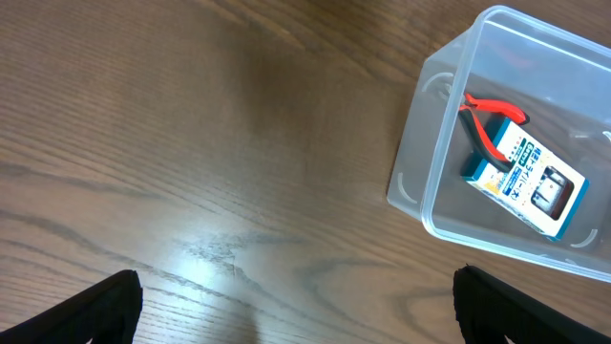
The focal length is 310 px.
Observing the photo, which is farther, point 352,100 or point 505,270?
point 505,270

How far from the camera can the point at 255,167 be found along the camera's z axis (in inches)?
11.93

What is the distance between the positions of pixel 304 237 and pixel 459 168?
0.188 meters

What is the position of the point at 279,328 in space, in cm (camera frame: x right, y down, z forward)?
(-3.0, 16.0, 31.7)

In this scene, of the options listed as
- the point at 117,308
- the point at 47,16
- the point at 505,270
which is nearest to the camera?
the point at 117,308

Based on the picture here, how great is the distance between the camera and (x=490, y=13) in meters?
0.234

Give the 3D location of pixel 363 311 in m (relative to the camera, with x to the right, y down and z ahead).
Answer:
(0.059, 0.150, 0.333)

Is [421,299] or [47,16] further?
[421,299]

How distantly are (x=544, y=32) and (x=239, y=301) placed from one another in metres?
0.357

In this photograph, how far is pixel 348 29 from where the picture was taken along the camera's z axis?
312 mm

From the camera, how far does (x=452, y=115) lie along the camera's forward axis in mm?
236

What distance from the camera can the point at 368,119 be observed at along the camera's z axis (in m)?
0.321

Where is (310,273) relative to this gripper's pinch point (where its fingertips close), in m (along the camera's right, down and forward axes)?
(0.003, 0.071, 0.224)

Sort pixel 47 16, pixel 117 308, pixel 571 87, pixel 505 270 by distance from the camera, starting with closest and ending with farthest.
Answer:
pixel 117 308
pixel 47 16
pixel 571 87
pixel 505 270

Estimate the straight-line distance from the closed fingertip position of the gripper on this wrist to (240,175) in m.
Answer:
0.218

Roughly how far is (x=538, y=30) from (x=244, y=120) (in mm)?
257

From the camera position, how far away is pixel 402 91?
12.84 inches

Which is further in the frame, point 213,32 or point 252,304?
point 252,304

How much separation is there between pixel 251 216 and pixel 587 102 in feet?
1.290

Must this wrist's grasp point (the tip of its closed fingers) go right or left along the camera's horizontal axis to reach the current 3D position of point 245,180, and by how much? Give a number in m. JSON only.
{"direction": "left", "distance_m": 0.060}

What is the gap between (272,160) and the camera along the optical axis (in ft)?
1.003

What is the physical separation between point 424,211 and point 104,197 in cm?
27.8

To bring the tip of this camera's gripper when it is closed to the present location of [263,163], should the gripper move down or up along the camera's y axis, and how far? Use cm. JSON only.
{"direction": "up", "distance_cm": 4.2}

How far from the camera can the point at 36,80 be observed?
26.5 cm

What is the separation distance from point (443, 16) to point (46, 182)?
419 millimetres

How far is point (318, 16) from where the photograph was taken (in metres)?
0.305

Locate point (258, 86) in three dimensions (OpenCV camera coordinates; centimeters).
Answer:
(-4.8, -8.3, 29.9)
